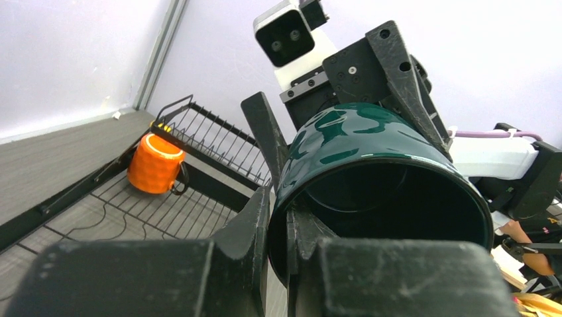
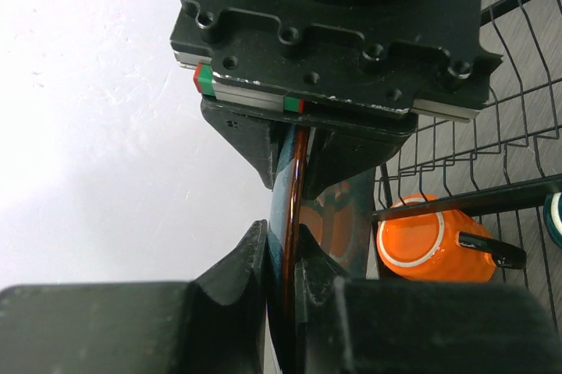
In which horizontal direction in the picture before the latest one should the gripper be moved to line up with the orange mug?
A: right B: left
B
